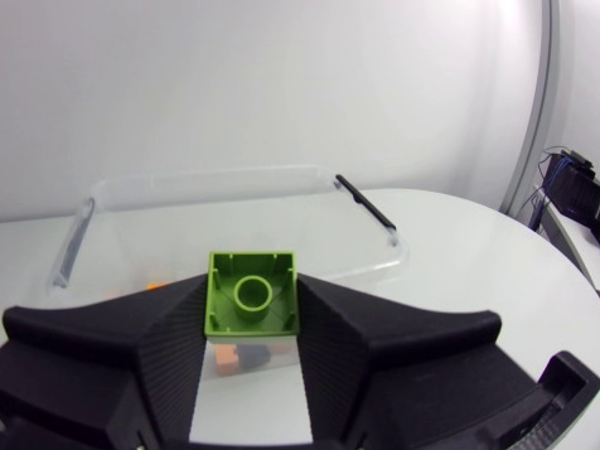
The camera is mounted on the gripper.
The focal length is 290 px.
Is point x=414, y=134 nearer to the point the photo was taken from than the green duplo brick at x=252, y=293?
No

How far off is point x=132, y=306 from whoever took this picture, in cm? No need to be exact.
6

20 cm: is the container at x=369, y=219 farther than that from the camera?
Yes

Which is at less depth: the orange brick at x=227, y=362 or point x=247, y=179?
orange brick at x=227, y=362

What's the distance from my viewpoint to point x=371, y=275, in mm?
205

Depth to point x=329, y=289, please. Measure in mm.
83

